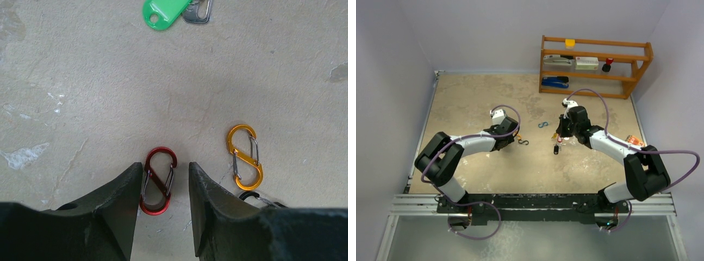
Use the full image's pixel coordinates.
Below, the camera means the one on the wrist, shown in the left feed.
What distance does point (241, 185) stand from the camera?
0.529ft

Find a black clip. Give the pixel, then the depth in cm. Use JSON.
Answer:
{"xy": [253, 196], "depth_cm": 16.7}

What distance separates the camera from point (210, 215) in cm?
6.5

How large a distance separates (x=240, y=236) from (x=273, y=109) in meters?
0.14

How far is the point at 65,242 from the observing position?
4.9cm

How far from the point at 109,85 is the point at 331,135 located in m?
0.18

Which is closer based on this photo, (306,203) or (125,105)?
(125,105)

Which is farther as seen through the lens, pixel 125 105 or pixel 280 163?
pixel 280 163

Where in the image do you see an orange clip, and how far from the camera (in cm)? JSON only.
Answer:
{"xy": [244, 155], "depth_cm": 15.9}

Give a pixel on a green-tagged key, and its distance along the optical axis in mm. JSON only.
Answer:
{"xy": [163, 11], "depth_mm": 138}

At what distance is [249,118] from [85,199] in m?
0.12

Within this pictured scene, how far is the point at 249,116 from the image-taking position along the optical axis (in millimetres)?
159

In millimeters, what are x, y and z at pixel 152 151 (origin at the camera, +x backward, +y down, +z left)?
(-152, 13, 17)

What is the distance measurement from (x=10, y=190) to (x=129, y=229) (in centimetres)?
9.9

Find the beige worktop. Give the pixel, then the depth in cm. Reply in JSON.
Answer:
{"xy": [81, 81], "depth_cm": 14.1}

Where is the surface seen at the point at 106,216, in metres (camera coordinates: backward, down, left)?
(-0.067, 0.027, 0.023)

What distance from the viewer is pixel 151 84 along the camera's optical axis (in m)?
0.15

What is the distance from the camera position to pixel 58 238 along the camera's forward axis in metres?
0.05

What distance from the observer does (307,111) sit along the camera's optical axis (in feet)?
0.54

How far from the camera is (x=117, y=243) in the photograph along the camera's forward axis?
0.264 feet

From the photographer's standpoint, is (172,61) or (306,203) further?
(306,203)

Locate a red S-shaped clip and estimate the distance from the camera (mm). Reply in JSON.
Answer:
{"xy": [157, 180], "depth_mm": 155}
